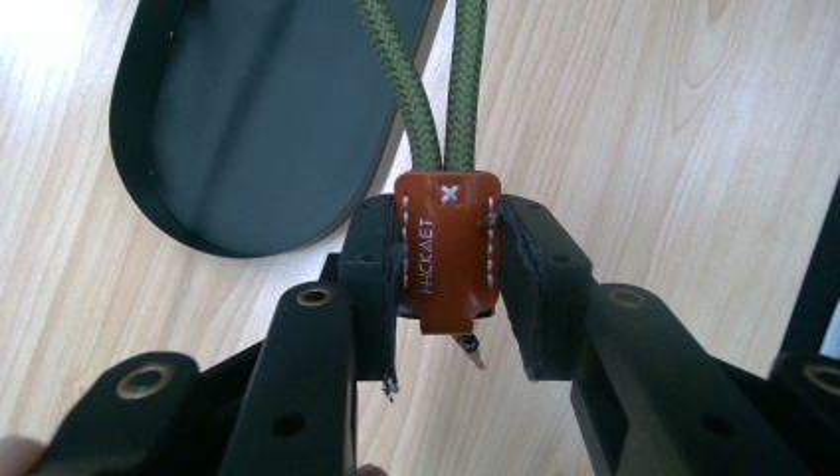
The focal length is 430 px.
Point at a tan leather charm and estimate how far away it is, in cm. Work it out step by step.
Position in the image: (446, 201)
Edges: (447, 173), (447, 334)
Size in pixels = 334 - 173 = 161 px
Real size: about 3.9 cm
Distance from the camera = focal length * real size / size in pixels = 430 * 3.9 / 161 = 10.4 cm
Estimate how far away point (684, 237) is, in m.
0.26
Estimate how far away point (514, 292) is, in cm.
9.4
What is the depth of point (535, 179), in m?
0.26
